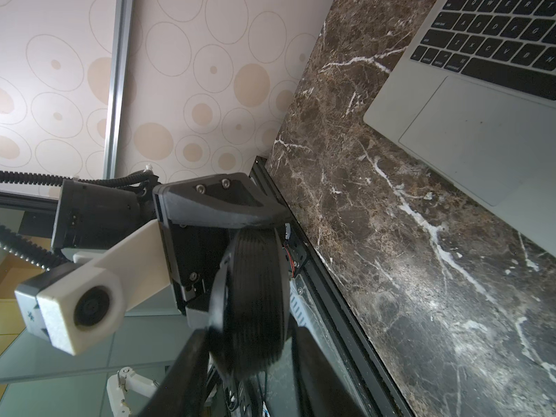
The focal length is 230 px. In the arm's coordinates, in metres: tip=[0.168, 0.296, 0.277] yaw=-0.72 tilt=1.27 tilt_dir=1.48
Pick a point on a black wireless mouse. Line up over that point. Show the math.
Black wireless mouse: at (253, 289)
Where the gripper would land: (271, 339)
Error right in the picture ≈ -0.001 m
Error up in the picture ≈ 0.019 m
Picture right, in the arm's axes = (cos(yaw), sin(yaw)) = (cos(-0.72), sin(-0.72)) = (0.752, -0.659)
Picture up, in the arm's axes = (-sin(yaw), cos(yaw)) = (0.659, 0.752)
Move = error right · picture right + error up · picture up = -0.001 · (0.752, -0.659) + 0.019 · (0.659, 0.752) = (0.012, 0.015) m
Target = tip + move = (0.168, 0.296) + (0.012, 0.015) = (0.180, 0.311) m
Length of the move = √(0.012² + 0.015²) = 0.019 m
Already lined up (within 0.02 m)? 0.019 < 0.02, so yes
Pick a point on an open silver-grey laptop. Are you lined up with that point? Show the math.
Open silver-grey laptop: at (478, 137)
Where the gripper would land: (271, 339)
Error right in the picture ≈ 0.032 m
Error up in the picture ≈ 0.174 m
Picture right, in the arm's axes = (cos(yaw), sin(yaw)) = (cos(-0.72), sin(-0.72)) = (0.752, -0.659)
Picture up, in the arm's axes = (-sin(yaw), cos(yaw)) = (0.659, 0.752)
Move = error right · picture right + error up · picture up = 0.032 · (0.752, -0.659) + 0.174 · (0.659, 0.752) = (0.139, 0.110) m
Target = tip + move = (0.168, 0.296) + (0.139, 0.110) = (0.307, 0.406) m
Length of the move = √(0.139² + 0.110²) = 0.177 m
Lined up (within 0.02 m)? 0.177 ≥ 0.02, so no
